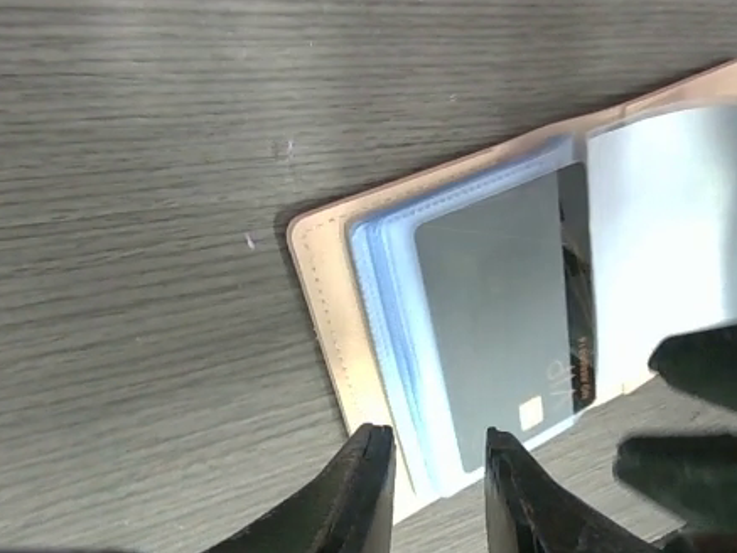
* **the grey card at [491, 316] along-axis distance ahead of gripper:** 5.1 centimeters
* **Euclidean distance to the opened card holder at [392, 316] from fingertips:** 4.0 centimeters
* **gripper lateral delta to the grey card at [491, 316]:** right by 1.5 centimeters
